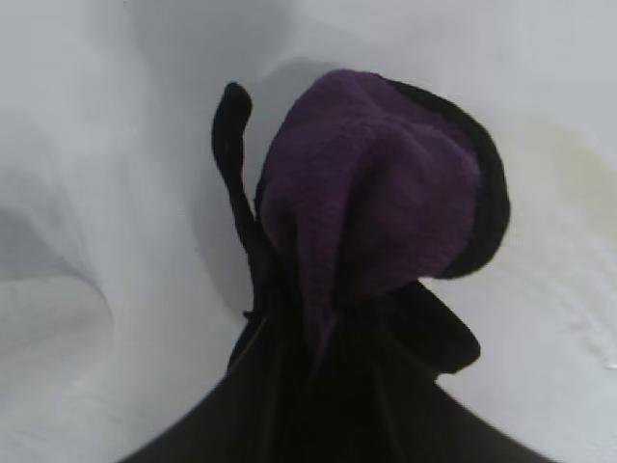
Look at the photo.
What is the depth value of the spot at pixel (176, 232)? ~9.3 in
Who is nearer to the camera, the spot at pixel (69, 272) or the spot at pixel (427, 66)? the spot at pixel (427, 66)
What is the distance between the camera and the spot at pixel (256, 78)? ~9.1 in
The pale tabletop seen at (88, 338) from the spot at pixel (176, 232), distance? ~2.8 in
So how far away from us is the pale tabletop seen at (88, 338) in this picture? ~9.7 in
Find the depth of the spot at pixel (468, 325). ~7.9 in
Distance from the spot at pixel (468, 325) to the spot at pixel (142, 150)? ~6.7 in
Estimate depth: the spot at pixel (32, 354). ~10.0 in
